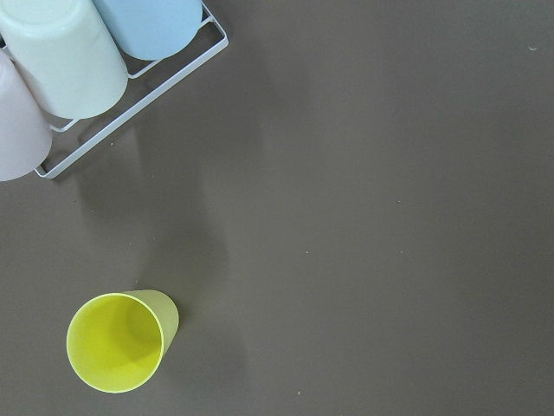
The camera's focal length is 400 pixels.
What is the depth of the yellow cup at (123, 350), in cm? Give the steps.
Physical size ≈ 8.3 cm
Edges: (118, 293), (128, 391)
Apparent size = √((128 - 118)² + (391 - 293)²) = 99 px
Depth = focal length · physical size / apparent size = 400 · 8.3 / 99 = 33.5 cm
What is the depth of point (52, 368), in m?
0.387
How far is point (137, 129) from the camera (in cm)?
39.7
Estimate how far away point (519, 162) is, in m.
0.386
